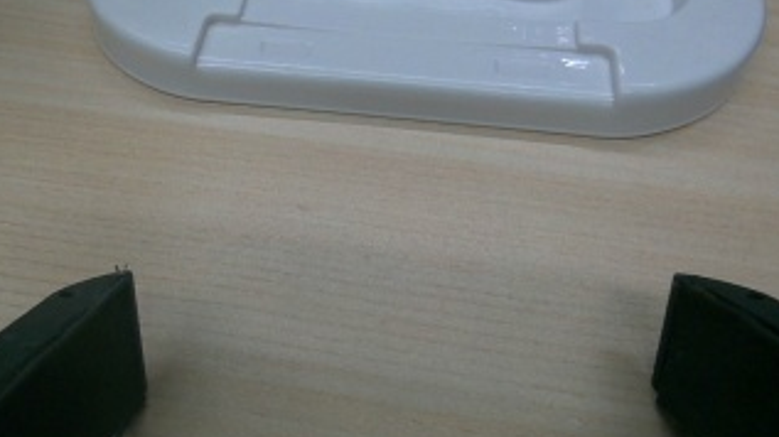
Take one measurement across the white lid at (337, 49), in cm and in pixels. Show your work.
Real span ≈ 15.2 cm
Opposite edges: (104, 49), (753, 49)
Span in the image = 753 − 104 = 649 px
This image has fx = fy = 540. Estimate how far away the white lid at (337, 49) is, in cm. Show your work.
Depth = focal length × real span ÷ span in the image = 540 × 15.2 ÷ 649 = 12.6 cm
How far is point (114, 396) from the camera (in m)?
0.072
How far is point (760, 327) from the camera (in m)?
0.066
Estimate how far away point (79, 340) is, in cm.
6.4
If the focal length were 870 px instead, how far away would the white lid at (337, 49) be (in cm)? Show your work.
Depth = focal length × real span ÷ span in the image = 870 × 15.2 ÷ 649 = 20.4 cm
